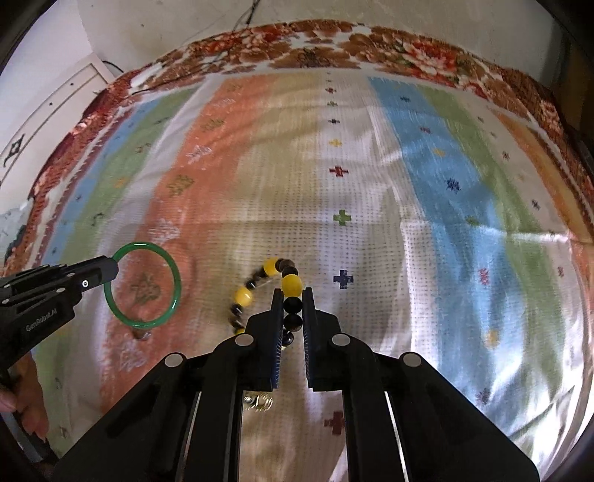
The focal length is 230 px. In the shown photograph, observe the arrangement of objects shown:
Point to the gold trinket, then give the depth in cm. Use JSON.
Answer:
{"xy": [259, 402], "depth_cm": 13.6}

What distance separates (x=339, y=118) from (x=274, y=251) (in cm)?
22.4

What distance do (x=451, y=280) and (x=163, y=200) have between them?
1.044 feet

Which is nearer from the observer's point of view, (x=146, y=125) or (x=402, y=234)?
(x=402, y=234)

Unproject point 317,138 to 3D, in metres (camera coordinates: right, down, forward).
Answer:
(0.027, -0.132, 0.265)

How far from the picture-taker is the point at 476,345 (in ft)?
0.438

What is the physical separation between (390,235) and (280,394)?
0.516ft

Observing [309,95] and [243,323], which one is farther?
[309,95]

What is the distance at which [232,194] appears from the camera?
0.763 ft

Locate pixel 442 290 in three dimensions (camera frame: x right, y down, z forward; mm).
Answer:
(122, 39, 159)

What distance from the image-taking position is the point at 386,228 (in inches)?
7.54

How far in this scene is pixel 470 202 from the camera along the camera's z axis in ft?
0.656

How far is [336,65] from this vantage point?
41.8 centimetres

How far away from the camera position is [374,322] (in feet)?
0.512

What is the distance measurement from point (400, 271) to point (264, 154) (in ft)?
0.657

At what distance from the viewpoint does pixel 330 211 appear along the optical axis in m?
0.207

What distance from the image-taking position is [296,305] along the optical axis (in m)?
0.117
